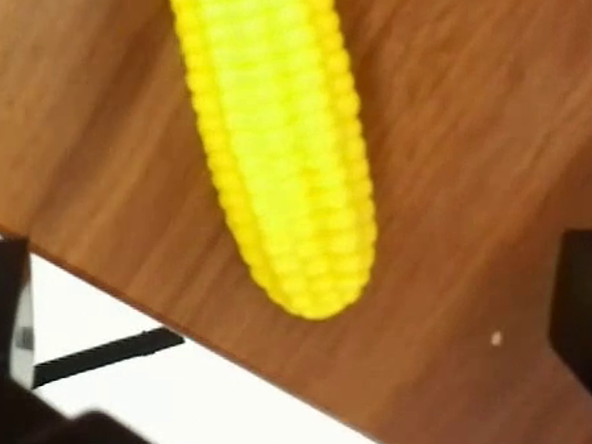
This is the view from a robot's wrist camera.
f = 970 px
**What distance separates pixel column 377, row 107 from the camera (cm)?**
~19.8 centimeters

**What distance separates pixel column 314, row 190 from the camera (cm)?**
~18.5 centimeters

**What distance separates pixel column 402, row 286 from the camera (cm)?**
~21.1 centimeters

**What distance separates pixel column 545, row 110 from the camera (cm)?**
~19.8 centimeters

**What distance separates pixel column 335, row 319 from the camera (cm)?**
~21.4 centimeters

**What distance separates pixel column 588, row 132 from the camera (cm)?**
~19.9 centimeters

